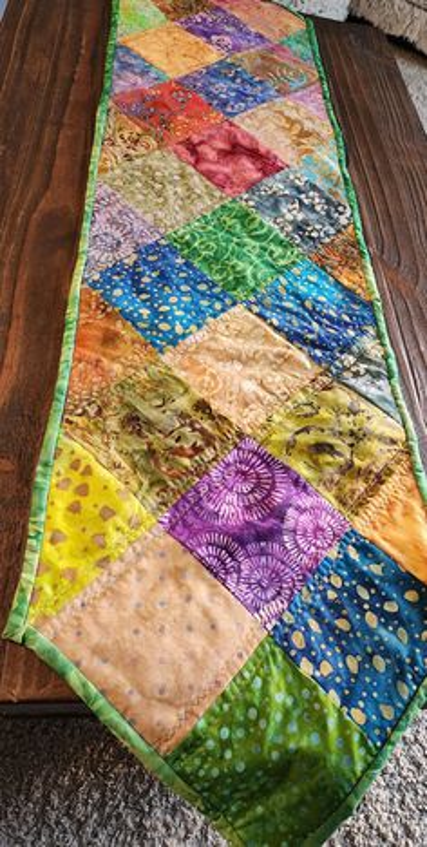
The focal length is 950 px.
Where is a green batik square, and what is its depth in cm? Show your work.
Position in the image: (236, 248)
Endpoints: (172, 232), (294, 263)
Apparent size = sqrt((294 - 172)^2 + (263 - 232)^2) = 126 px
Physical size ≈ 13.4 cm
Depth = focal length * physical size / apparent size = 950 * 13.4 / 126 = 101.0 cm
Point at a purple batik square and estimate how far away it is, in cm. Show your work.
Position in the image: (256, 529)
Endpoints: (207, 475), (306, 580)
Apparent size = sqrt((306 - 207)^2 + (580 - 475)^2) = 144 px
Physical size ≈ 12.5 cm
Depth = focal length * physical size / apparent size = 950 * 12.5 / 144 = 82.5 cm
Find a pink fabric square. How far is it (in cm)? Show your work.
Position in the image: (228, 158)
Endpoints: (178, 143), (283, 169)
Apparent size = sqrt((283 - 178)^2 + (169 - 143)^2) = 108 px
Physical size ≈ 12.5 cm
Depth = focal length * physical size / apparent size = 950 * 12.5 / 108 = 110.0 cm
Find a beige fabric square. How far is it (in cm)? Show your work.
Position in the image: (158, 637)
Endpoints: (118, 560), (198, 717)
Apparent size = sqrt((198 - 118)^2 + (717 - 560)^2) = 176 px
Physical size ≈ 14.1 cm
Depth = focal length * physical size / apparent size = 950 * 14.1 / 176 = 76.1 cm
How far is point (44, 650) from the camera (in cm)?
74.0
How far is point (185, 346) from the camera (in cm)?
92.1
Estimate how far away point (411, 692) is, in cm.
77.0
